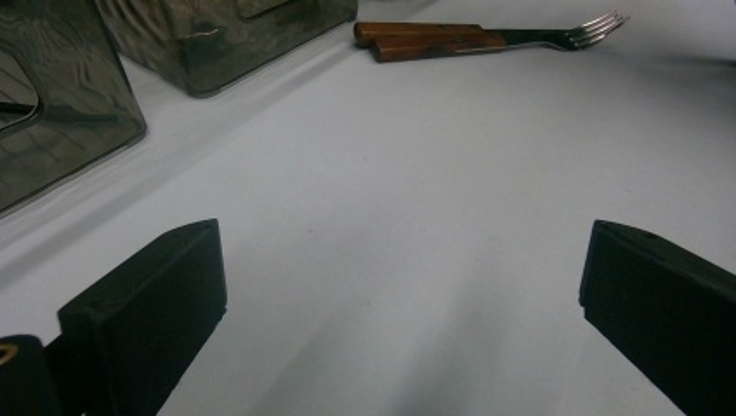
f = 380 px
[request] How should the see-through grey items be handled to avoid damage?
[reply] Grip them gently and avoid squeezing hard, so they don't crack or get scratched.
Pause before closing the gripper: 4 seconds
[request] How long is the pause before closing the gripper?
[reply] The pause before closing the gripper is 4 seconds.
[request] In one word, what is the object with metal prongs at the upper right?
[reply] Fork
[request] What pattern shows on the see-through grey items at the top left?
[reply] Wavy, rippled lines
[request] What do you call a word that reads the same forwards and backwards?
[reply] A word that reads the same forwards and backwards is called a palindrome.
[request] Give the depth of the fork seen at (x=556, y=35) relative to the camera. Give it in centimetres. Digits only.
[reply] 28.6
